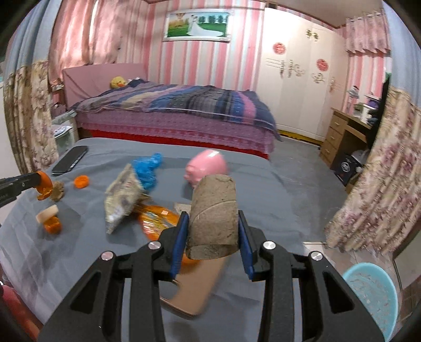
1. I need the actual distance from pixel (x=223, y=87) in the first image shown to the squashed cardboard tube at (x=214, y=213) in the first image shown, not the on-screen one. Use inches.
123.0
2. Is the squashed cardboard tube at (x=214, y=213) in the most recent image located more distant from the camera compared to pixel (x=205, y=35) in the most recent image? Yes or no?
No
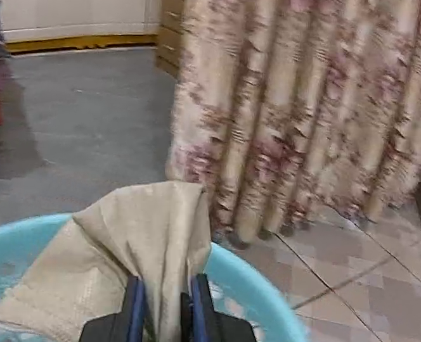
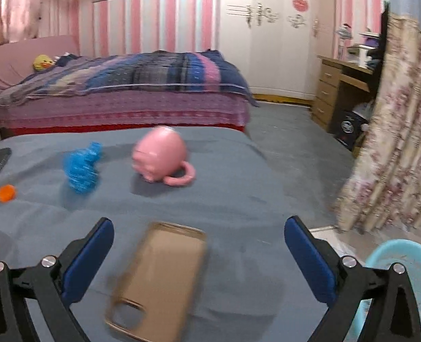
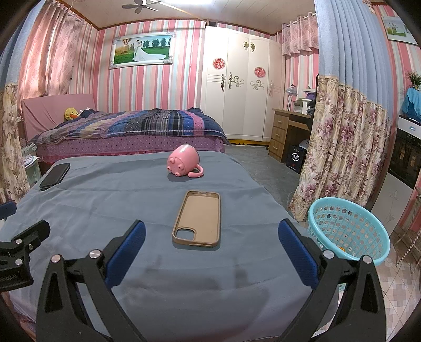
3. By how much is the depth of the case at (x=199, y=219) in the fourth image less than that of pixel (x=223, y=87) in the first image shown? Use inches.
97.3
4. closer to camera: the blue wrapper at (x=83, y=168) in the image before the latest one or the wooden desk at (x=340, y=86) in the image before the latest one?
blue wrapper
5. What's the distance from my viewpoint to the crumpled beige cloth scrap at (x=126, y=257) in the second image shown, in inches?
5.2
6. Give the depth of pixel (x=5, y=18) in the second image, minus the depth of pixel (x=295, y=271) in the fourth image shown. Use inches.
78.1
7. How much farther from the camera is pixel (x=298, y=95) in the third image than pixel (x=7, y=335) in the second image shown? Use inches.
88.2
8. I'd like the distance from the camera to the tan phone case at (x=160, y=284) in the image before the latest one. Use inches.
7.7
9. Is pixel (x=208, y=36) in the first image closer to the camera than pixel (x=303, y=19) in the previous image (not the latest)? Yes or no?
No
